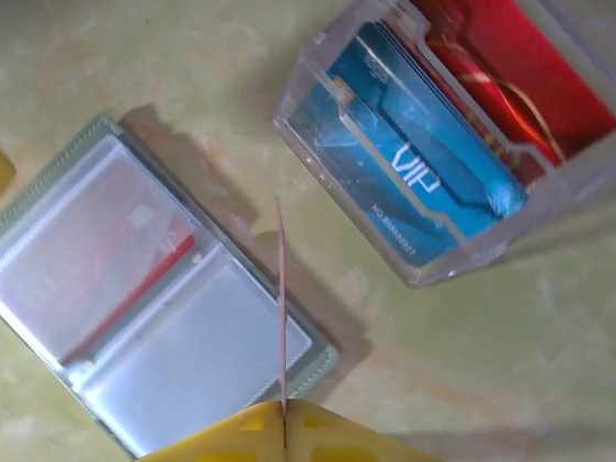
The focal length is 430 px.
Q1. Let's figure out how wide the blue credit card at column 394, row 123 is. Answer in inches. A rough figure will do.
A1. 2 in.

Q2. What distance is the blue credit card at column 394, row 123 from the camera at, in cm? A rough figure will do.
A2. 16 cm.

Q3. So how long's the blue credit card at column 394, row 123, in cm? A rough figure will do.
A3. 9 cm.

